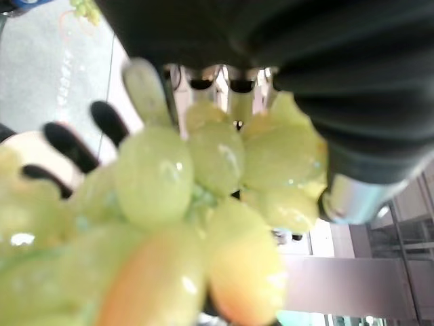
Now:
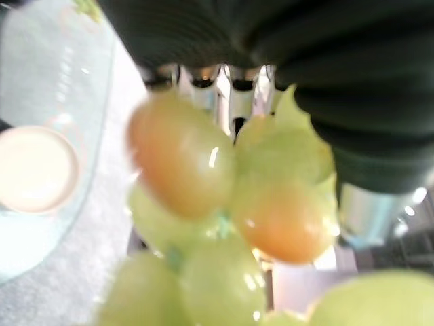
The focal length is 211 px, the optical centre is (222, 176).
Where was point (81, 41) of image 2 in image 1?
[80, 42]
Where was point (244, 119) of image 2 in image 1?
on the gripper
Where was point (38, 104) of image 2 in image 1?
[38, 106]
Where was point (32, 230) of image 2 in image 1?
hidden
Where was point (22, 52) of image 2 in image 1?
[21, 56]
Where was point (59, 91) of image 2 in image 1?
[58, 93]
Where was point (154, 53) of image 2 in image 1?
on the gripper
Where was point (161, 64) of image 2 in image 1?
on the gripper
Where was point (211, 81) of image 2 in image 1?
on the gripper
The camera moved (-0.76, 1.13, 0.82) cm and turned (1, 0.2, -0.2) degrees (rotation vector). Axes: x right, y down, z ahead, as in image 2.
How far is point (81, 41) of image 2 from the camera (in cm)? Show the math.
Same point in image 1: (80, 42)
Lens distortion: small
With the camera's turn undone = (80, 42) rotated by (-1, -0.2, 0.2) degrees = (81, 46)
Disparity in y = 46 - 41 = 5 px, too small to triangulate
Depth ≈ 62.0 cm
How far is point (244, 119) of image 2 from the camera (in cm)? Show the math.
Same point in image 1: it moves with the camera, so can't triangulate
Depth ≈ 15.6 cm
